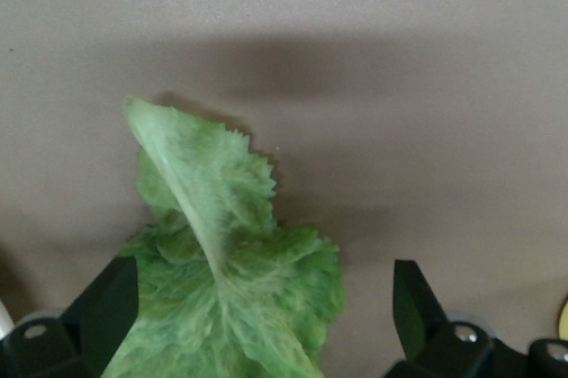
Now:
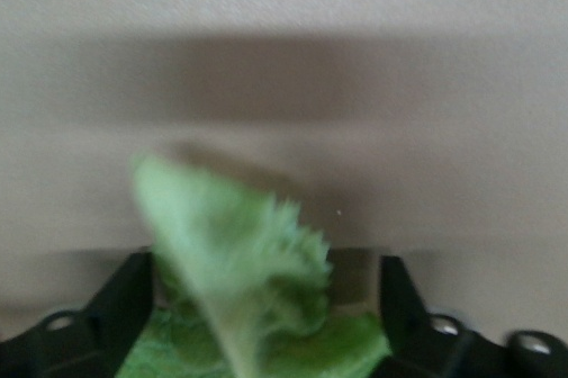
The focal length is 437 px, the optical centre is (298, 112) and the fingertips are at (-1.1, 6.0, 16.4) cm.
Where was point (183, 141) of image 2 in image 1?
[165, 93]
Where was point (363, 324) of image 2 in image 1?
[305, 231]
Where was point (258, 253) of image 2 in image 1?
[218, 168]
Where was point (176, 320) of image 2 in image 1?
[161, 231]
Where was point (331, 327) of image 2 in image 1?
[280, 234]
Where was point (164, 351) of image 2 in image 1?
[155, 257]
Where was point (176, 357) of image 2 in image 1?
[163, 257]
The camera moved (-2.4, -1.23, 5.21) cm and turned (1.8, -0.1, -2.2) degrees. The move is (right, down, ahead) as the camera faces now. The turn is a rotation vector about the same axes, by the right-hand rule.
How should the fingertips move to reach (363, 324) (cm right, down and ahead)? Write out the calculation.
Match in image 1: (305, 231)
Lens distortion: small
Corrected for the turn = (305, 231) rotated by (-1.8, 0.1, 2.2) degrees = (301, 246)
Parallax in y = 246 - 324 = -78 px
Pixels from centre = 246 - 112 = 134 px
Depth = (focal length * move down - pixels from centre * move ahead) / parallax = (437 * (-1.23) - 134 * 5.21) / (-78) = (-537.51 - 698.14) / (-78) = -1235.65 / (-78) = 15.8 cm
Right of the camera = (x - centre x) * depth / focal length = (363 - 298) * 15.8 / 437 = 2.4 cm
Down from the camera = (y - centre y) * depth / focal length = (324 - 112) * 15.8 / 437 = 7.7 cm
Offset = (right, down, depth) - fingertips = (2.4, 7.7, 15.8) - (-1.1, 6.0, 16.4) = (3.5, 1.7, -0.6) cm
Is that point where the fingertips would close? no
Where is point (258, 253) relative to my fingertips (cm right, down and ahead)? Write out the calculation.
Match in image 1: (218, 168)
Lens distortion: small
Corrected for the turn = (218, 168) rotated by (-1.8, 0.1, 2.2) degrees = (216, 179)
Parallax in y = 179 - 253 = -74 px
Pixels from centre = 179 - 112 = 67 px
Depth = (focal length * move down - pixels from centre * move ahead) / parallax = (437 * (-1.23) - 67 * 5.21) / (-74) = (-537.51 - 349.07) / (-74) = -886.58 / (-74) = 12.0 cm
Right of the camera = (x - centre x) * depth / focal length = (258 - 298) * 12.0 / 437 = -1.1 cm
Down from the camera = (y - centre y) * depth / focal length = (253 - 112) * 12.0 / 437 = 3.9 cm
Offset = (right, down, depth) - fingertips = (-1.1, 3.9, 12.0) - (-1.1, 6.0, 16.4) = (0.0, -2.1, -4.4) cm
Is that point where the fingertips would close? no
